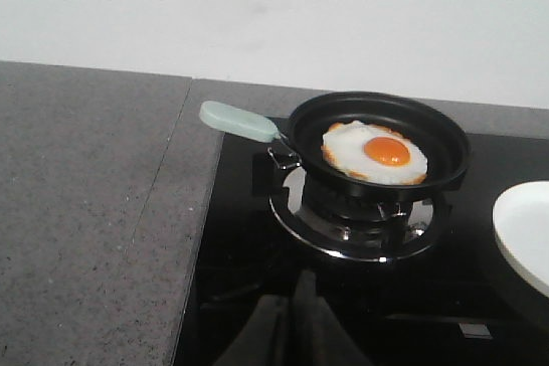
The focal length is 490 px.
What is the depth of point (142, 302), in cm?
38.7
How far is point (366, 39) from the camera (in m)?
0.666
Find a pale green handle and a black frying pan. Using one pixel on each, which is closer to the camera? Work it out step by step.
Pale green handle: at (239, 121), depth ≈ 39.3 cm
Black frying pan: at (444, 147), depth ≈ 45.9 cm
Comparison: 39.3 < 45.9
Answer: pale green handle
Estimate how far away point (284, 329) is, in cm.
10.8
